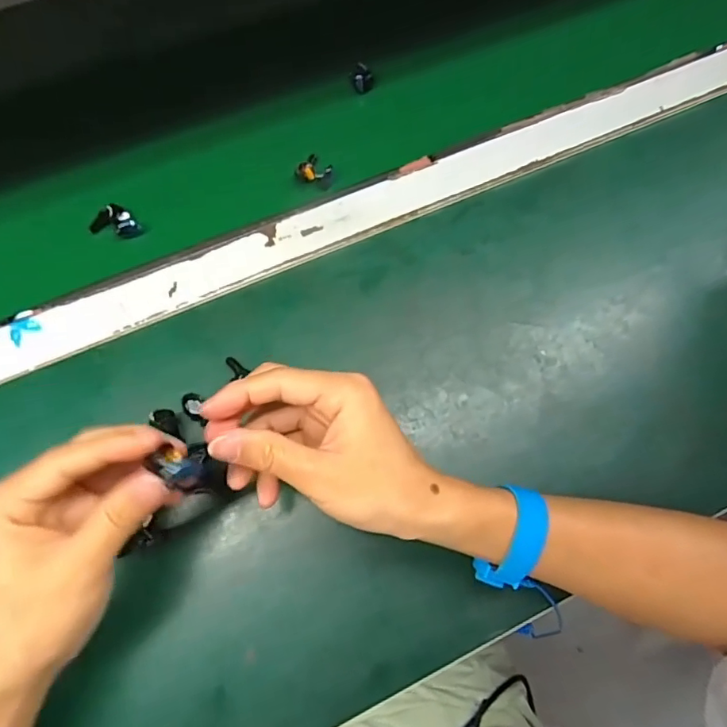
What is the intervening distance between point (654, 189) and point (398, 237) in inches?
8.90

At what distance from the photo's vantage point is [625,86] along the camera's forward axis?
47.0 cm

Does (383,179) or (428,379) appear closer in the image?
(428,379)

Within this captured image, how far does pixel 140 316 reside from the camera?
391 millimetres

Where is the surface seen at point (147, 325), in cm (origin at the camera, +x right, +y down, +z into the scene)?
(-16.0, -2.8, 38.9)

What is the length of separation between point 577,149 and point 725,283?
16.3 cm

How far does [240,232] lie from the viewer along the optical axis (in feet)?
1.371

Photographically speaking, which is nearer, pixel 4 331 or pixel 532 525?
pixel 532 525

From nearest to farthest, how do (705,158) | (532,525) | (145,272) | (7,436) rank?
(532,525), (7,436), (145,272), (705,158)

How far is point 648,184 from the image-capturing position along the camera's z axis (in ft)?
1.449

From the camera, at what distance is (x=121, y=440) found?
25.2cm

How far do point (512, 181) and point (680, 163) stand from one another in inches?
5.84

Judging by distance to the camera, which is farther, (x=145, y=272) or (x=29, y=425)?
(x=145, y=272)

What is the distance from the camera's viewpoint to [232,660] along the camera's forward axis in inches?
12.97

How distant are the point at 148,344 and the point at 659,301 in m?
0.395

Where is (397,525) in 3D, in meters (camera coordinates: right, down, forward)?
(0.018, 0.085, 0.274)

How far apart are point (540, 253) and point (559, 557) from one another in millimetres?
235

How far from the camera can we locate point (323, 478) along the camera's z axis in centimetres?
27.0

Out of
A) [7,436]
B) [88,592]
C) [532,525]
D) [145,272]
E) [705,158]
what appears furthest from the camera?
[705,158]

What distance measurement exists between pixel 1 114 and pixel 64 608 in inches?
49.22

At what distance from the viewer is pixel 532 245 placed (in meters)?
0.425

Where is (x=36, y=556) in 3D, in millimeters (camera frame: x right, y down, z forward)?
(-153, 90, 245)

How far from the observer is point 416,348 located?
1.267ft
